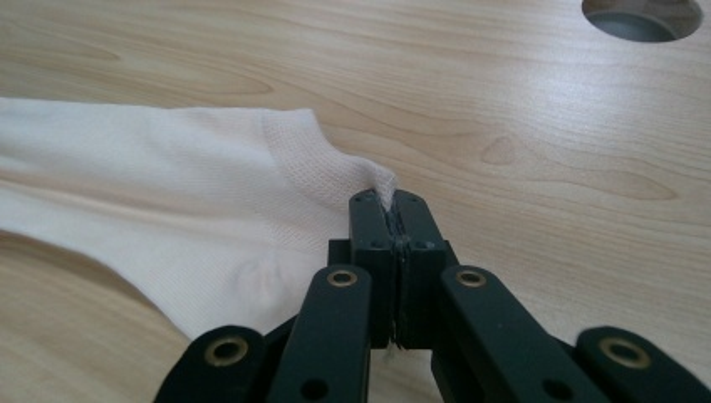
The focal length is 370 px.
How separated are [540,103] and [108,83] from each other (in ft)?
0.697

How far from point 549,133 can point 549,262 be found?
0.180 ft

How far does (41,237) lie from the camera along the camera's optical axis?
0.127 m

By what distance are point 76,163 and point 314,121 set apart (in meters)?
0.096

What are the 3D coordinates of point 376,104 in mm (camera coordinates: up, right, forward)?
(42, 9, 160)

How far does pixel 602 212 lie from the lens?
4.83 inches

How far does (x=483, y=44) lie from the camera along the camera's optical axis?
17.4 cm

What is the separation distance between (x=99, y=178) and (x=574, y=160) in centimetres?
17.8

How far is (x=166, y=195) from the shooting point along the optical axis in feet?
0.422

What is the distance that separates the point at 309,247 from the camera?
0.111 metres

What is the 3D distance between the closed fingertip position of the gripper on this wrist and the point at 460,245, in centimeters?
2.9

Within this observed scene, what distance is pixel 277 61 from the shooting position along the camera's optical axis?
184 mm

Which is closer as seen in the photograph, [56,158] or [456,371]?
[456,371]

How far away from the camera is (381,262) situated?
0.077 m

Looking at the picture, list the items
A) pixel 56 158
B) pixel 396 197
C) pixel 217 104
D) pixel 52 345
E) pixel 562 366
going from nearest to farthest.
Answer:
pixel 562 366 → pixel 396 197 → pixel 52 345 → pixel 56 158 → pixel 217 104

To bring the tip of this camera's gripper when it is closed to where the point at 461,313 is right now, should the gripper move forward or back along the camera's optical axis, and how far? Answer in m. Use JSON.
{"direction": "back", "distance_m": 0.050}

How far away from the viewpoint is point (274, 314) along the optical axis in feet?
0.312

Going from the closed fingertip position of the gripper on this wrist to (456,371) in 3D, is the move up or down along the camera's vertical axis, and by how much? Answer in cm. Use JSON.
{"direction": "down", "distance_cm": 2.6}

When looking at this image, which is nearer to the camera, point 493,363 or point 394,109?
point 493,363

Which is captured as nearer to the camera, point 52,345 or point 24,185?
point 52,345

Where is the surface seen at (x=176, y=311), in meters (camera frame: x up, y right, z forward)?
(-0.031, -0.049, 0.101)

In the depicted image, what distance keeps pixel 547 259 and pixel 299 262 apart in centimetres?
7.9

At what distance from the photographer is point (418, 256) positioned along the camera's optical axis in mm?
76

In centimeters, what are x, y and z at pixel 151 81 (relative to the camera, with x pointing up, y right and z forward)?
(6.2, -10.5, 18.7)

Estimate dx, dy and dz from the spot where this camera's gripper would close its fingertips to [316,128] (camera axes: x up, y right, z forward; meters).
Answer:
(0.031, -0.022, 0.011)

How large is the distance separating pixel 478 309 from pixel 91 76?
0.749 ft

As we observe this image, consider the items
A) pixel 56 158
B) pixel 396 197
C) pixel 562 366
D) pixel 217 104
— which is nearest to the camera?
pixel 562 366
